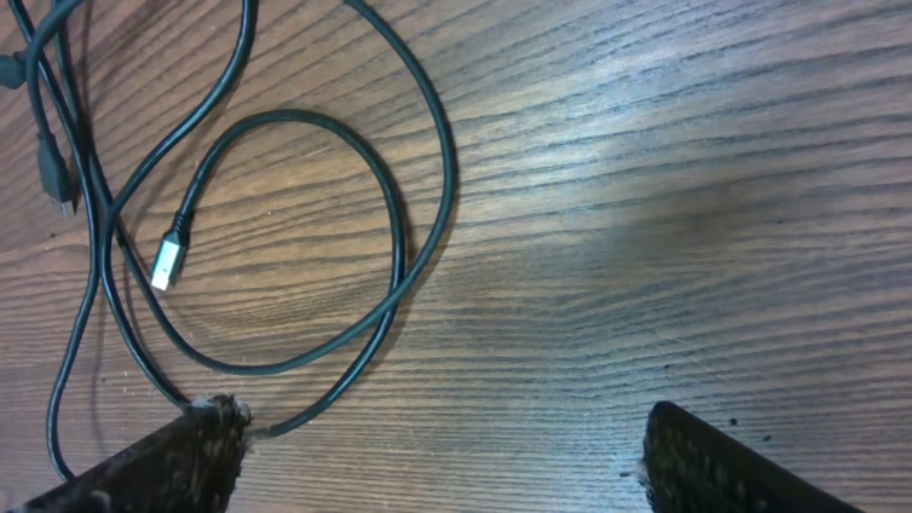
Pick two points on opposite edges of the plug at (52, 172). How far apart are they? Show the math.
Real span: about 4.3 cm
Endpoints: (38, 137), (70, 215)
Apparent span = sqrt((70 - 38)^2 + (215 - 137)^2) = 84 px
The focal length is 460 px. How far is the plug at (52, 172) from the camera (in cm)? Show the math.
Distance = focal length * real span / apparent span = 460 * 4.3 / 84 = 23.5 cm
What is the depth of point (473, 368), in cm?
18.1
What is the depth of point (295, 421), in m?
0.189
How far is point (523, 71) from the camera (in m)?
0.155
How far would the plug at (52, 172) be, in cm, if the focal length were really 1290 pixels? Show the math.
Distance = focal length * real span / apparent span = 1290 * 4.3 / 84 = 66.0 cm
